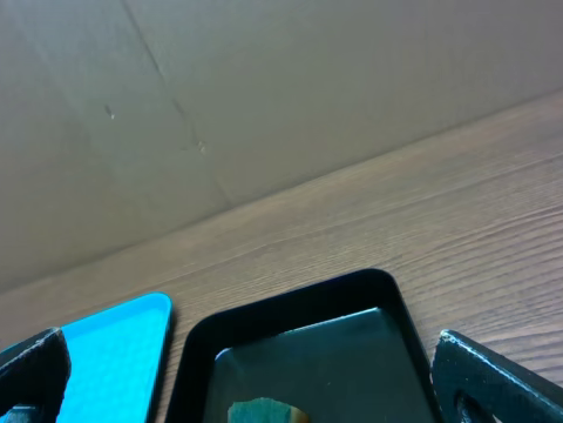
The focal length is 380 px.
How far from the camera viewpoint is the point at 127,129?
58.6cm

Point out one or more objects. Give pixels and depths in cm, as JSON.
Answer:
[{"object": "cardboard wall", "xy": [228, 106], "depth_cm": 57.3}]

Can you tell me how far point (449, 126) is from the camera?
59.3 centimetres

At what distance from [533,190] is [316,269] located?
0.762 ft

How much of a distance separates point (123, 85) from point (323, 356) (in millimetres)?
475

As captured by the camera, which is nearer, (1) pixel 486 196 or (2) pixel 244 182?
(1) pixel 486 196

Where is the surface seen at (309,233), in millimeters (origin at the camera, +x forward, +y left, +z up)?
(493, -34, -28)

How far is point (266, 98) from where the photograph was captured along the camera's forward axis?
1.862 feet

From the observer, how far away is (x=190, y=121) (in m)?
0.583

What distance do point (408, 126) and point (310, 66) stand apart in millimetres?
176

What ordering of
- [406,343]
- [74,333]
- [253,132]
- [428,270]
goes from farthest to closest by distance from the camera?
[253,132]
[74,333]
[428,270]
[406,343]

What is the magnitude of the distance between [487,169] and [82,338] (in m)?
0.542

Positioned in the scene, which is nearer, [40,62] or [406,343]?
[406,343]

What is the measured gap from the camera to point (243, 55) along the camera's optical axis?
53.8 centimetres

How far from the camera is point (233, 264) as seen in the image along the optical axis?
0.496 metres

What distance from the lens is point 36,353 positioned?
7.8cm

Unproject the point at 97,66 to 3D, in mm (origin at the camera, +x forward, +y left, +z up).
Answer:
(539, 272, 215)

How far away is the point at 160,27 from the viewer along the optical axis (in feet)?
1.697
